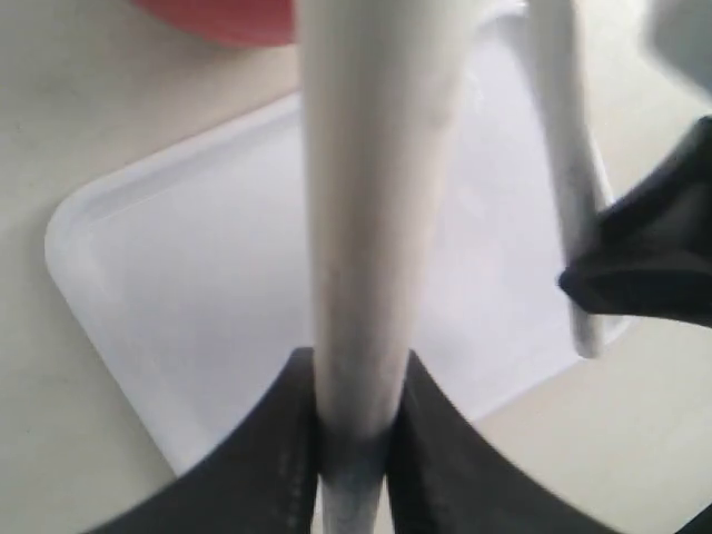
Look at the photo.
Depth to the spot at x=464, y=344, please. In centimeters, please. A rough figure will do.
roughly 29cm
So how far away from us is the spot at x=99, y=339 in this picture (centimeters)? A rough figure will do.
roughly 24cm
Range to the spot at x=41, y=41 (centimeters)? A rough figure will do.
roughly 22cm
I'd like the distance from the camera to the spot at x=181, y=76. In centimeters, please. A rough figure will do.
roughly 24cm
The spot at x=191, y=86 closer than 16cm to the lens? Return a boolean.
false
What's the depth to the spot at x=259, y=217 (centimeters)? A rough figure will do.
roughly 25cm
How far is the spot at x=41, y=41 to the spot at x=191, y=86 (centimeters)? A rough figure will do.
roughly 6cm
Could you work out the distance between the spot at x=464, y=344 and the spot at x=181, y=76 (centimeters)? A rough figure will do.
roughly 19cm
